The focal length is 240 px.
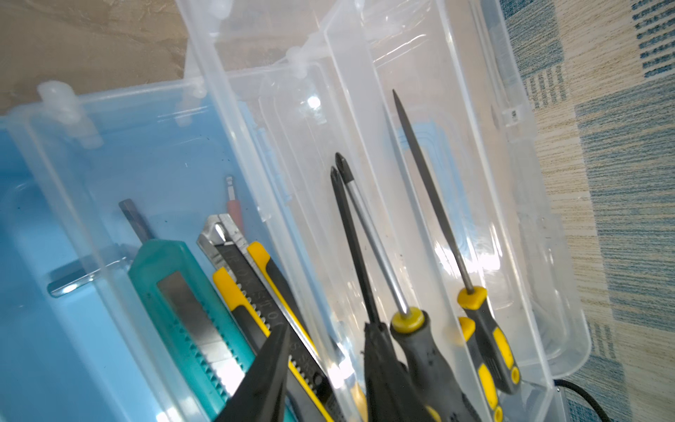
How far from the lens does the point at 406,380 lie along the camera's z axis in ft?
0.216

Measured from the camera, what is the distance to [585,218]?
0.474 meters

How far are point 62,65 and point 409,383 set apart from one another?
271mm

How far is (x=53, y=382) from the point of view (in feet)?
0.499

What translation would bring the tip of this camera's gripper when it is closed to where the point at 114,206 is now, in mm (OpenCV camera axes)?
(-154, -49, 80)

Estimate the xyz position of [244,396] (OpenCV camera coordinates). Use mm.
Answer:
(-21, 47, 61)

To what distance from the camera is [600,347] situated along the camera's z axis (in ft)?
1.620

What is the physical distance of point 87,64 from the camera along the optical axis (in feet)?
0.571

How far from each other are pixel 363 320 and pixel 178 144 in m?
0.201

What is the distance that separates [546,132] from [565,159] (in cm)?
6.2

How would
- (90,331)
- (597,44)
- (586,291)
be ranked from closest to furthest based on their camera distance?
(90,331) → (597,44) → (586,291)

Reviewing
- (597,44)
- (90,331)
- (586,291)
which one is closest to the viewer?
(90,331)

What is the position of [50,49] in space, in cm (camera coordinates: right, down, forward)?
(-19.2, -10.1, 16.5)

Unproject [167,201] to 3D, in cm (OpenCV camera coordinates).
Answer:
(-12.7, -0.2, 19.1)

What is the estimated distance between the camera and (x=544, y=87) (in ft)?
1.619

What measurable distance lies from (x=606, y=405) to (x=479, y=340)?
71.5cm

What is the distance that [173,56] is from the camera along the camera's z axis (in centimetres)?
20.2

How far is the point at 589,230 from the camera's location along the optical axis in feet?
1.556

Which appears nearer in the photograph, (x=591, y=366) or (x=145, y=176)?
(x=145, y=176)

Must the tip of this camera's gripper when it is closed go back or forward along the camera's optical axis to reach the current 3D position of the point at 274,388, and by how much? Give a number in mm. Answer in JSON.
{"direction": "back", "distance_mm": 23}

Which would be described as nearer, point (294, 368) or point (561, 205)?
point (294, 368)

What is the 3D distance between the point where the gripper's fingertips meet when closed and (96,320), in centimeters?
17.5

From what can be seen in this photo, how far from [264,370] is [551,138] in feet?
2.219

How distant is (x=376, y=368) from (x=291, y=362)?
0.286 ft

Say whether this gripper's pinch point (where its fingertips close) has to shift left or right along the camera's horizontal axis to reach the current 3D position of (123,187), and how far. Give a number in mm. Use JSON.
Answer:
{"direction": "left", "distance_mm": 150}

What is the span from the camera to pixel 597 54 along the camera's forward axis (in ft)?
1.401

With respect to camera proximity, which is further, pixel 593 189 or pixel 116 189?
pixel 593 189
